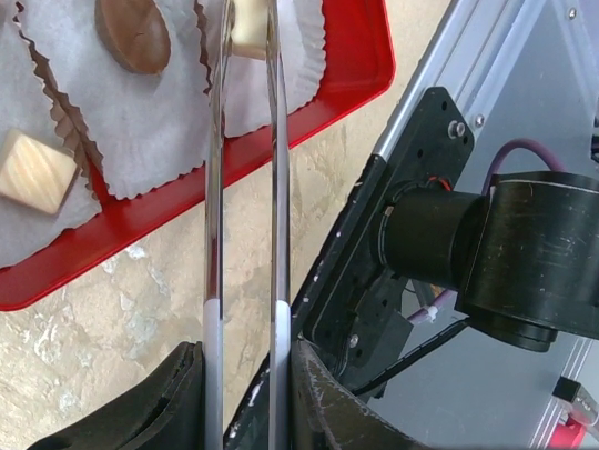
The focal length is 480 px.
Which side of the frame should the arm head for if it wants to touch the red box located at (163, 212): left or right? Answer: Left
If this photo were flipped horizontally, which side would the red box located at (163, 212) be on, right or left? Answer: Right
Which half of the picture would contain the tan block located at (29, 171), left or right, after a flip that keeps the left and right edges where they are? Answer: Left
